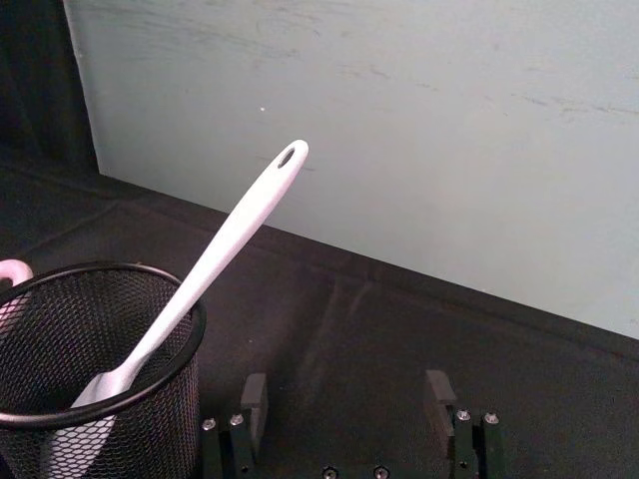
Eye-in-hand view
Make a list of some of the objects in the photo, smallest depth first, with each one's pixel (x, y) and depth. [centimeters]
1. white spatula: [87, 441]; 14.0 cm
2. black mesh basket: [65, 327]; 19.0 cm

